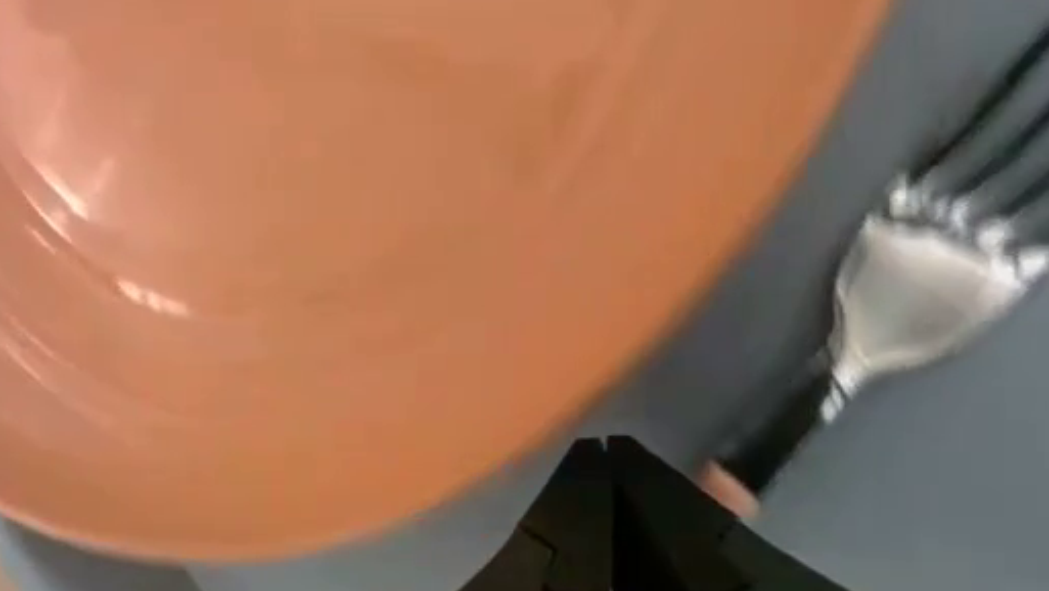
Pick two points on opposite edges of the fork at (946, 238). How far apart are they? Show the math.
Physical size ≈ 2.5 cm
Edge pixels: (892, 184), (1013, 306)
Size in pixels = √((1013 - 892)² + (306 - 184)²) = 172 px
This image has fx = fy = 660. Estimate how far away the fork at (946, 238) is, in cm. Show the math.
Depth = focal length · physical size / size in pixels = 660 · 2.5 / 172 = 9.6 cm
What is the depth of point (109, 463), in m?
0.142
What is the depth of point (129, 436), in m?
0.145
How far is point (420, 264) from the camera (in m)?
0.134
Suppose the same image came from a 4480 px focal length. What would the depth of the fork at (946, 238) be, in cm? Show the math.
Depth = focal length · physical size / size in pixels = 4480 · 2.5 / 172 = 65.1 cm
